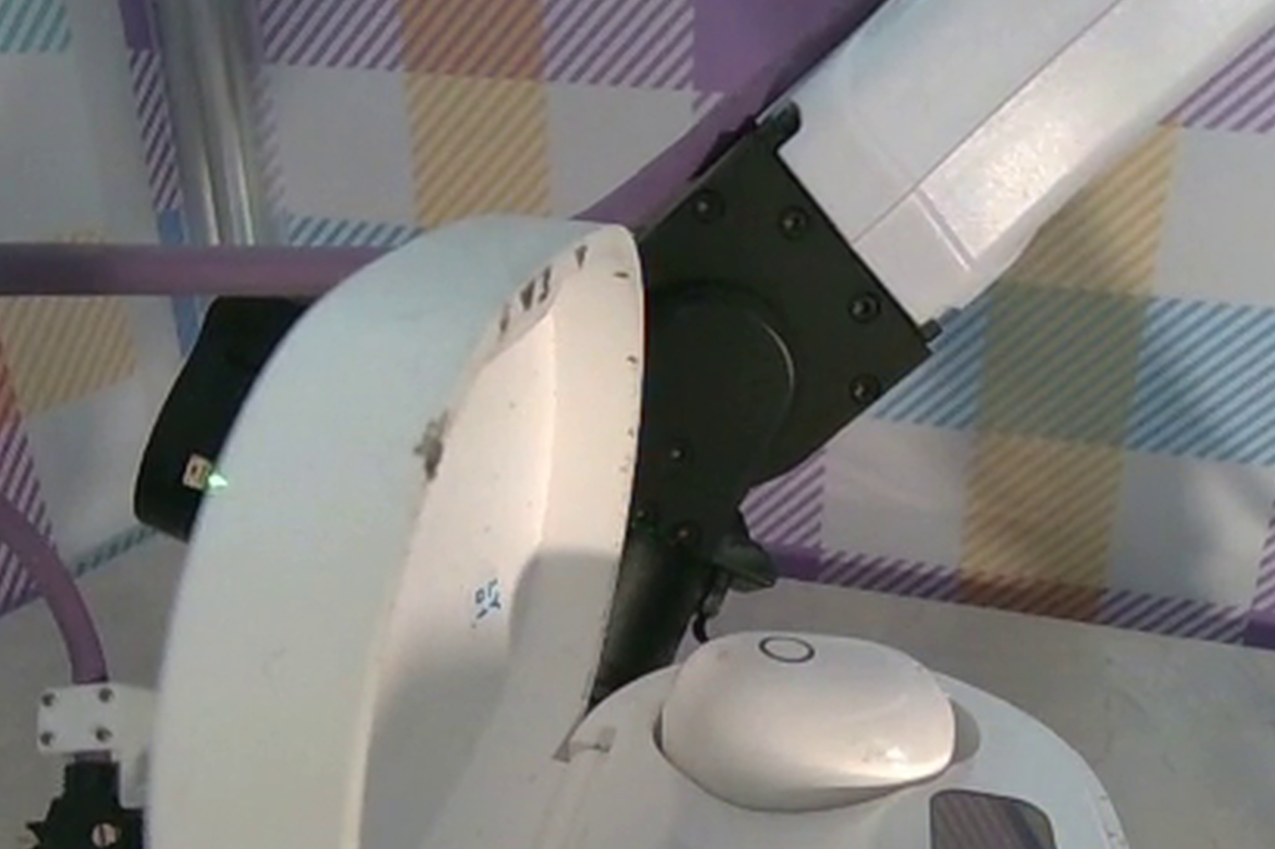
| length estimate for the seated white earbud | 2.1 centimetres |
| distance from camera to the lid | 7.1 centimetres |
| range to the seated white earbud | 8.7 centimetres |
